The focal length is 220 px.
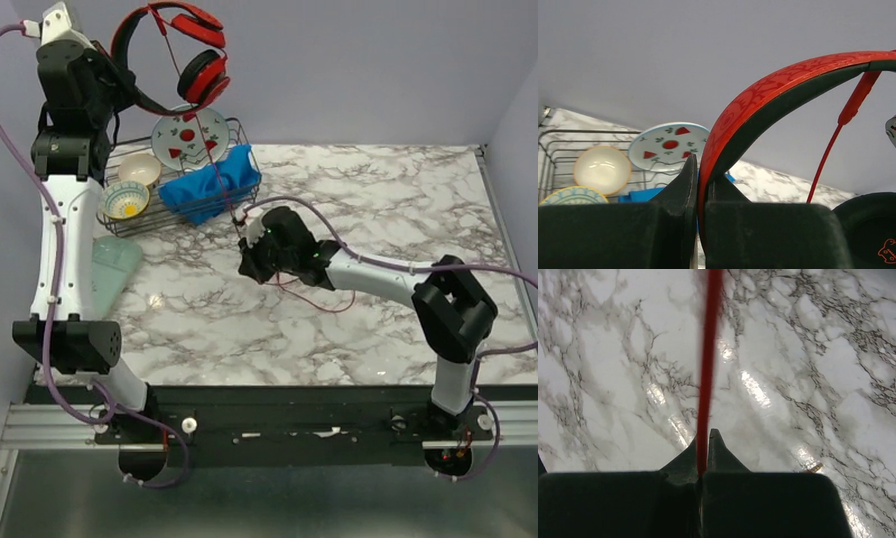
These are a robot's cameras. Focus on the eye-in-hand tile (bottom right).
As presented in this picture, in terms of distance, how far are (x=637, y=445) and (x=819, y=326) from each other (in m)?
0.242

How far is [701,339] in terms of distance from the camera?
253 millimetres

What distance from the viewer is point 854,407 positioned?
0.218 meters

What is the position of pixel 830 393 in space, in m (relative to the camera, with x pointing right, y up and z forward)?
(0.114, 0.011, 0.223)

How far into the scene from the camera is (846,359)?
0.223 meters

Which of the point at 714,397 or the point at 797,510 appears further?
the point at 714,397

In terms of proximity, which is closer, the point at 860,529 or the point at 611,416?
the point at 860,529

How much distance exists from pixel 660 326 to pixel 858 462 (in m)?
0.261

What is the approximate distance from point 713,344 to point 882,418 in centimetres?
19.0

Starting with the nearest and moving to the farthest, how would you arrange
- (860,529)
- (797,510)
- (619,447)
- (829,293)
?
(797,510)
(860,529)
(829,293)
(619,447)

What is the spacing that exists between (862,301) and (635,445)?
0.961 feet

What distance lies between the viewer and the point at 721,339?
24.9 centimetres

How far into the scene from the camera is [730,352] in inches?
9.67

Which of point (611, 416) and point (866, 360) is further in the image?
point (611, 416)

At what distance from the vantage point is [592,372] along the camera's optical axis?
10.84 inches

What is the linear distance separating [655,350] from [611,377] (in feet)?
0.216

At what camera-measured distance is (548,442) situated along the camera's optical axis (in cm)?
27.9

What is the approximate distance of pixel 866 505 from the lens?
21.0cm

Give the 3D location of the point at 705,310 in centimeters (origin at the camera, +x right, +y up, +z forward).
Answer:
(-1.5, 10.9, 25.5)

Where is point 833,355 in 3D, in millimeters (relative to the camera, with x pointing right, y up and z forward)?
(119, 51, 226)

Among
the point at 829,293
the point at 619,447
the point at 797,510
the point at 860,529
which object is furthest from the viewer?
the point at 619,447

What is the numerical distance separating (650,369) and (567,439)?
0.140m

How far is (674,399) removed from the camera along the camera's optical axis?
253mm
